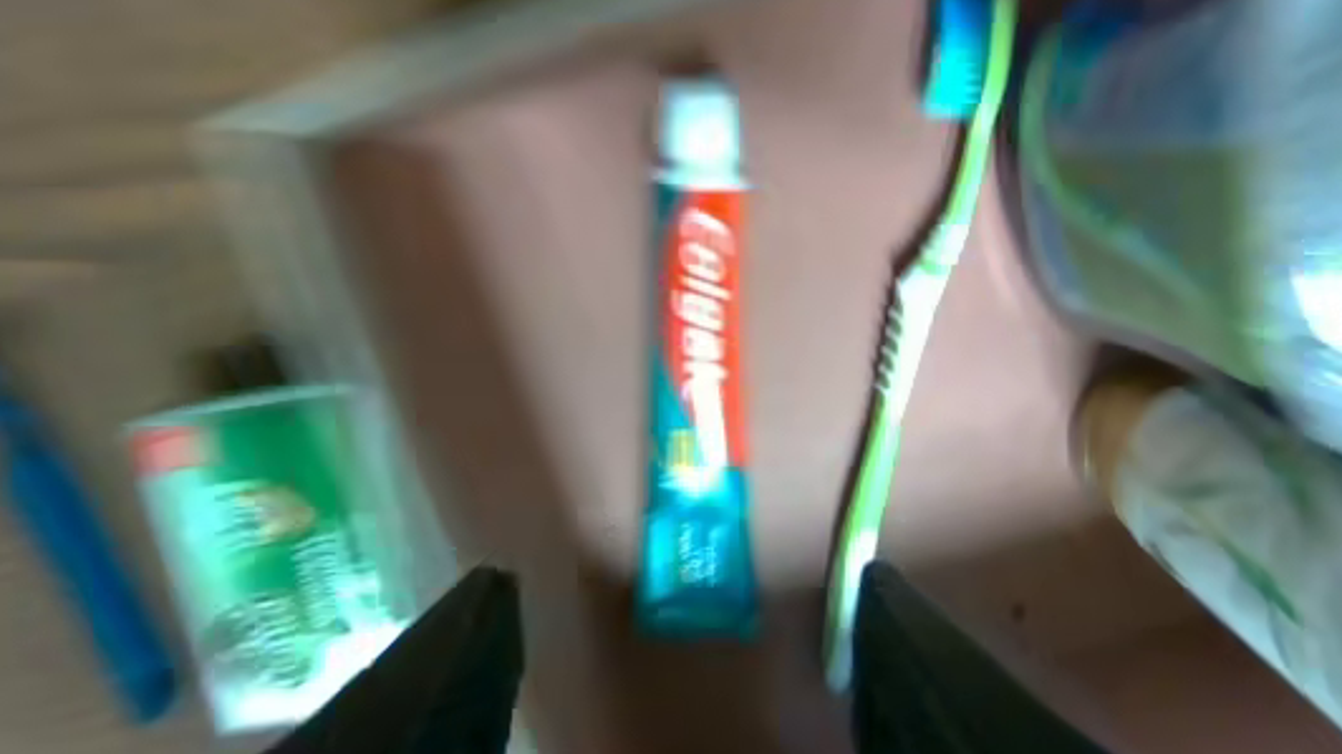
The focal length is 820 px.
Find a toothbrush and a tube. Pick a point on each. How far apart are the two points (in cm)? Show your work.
Toothbrush: pixel (909, 377), depth ≈ 21.5 cm
Tube: pixel (697, 402), depth ≈ 20.4 cm
Gap across the image ≈ 5.6 cm
Depth gap = 21.5 − 20.4 = 1.1 cm
Distance = √(gap across the image² + depth gap²) = √(5.6² + 1.1²) = 5.7 cm
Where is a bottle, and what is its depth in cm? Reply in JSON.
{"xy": [1214, 165], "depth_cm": 11.5}
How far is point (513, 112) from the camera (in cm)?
20.7
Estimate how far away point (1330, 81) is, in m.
0.100
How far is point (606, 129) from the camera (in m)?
0.208
